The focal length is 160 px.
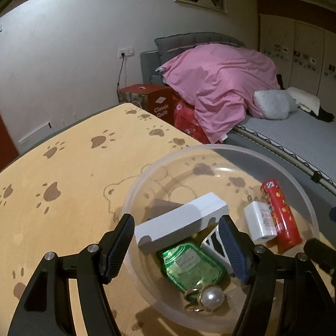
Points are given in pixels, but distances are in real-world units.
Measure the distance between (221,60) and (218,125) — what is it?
1.839 feet

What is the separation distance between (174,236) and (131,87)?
1.58 m

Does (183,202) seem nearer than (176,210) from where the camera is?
No

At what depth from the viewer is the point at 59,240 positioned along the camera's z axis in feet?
0.51

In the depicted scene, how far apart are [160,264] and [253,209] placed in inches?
4.39

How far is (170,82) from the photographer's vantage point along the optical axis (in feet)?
4.28

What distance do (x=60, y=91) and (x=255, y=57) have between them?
209.4 centimetres

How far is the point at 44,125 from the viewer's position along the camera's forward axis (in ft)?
3.84

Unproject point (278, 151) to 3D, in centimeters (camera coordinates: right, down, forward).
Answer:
(67.3, -10.6, 80.6)

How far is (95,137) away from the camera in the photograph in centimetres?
32.2

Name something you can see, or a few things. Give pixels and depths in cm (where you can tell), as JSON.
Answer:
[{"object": "clear bowl", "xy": [175, 189]}, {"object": "white box", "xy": [183, 220], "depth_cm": 13.9}]

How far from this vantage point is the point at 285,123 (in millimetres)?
991

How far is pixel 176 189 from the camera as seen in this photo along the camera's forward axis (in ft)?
0.69

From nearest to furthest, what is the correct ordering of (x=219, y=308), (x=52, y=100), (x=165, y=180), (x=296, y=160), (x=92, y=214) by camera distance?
(x=219, y=308) → (x=92, y=214) → (x=165, y=180) → (x=296, y=160) → (x=52, y=100)

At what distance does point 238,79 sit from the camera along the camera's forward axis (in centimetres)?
90.7

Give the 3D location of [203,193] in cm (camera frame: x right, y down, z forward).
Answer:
(4.6, 3.3, 20.3)

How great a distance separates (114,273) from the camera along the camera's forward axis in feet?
0.21

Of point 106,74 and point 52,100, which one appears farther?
point 106,74
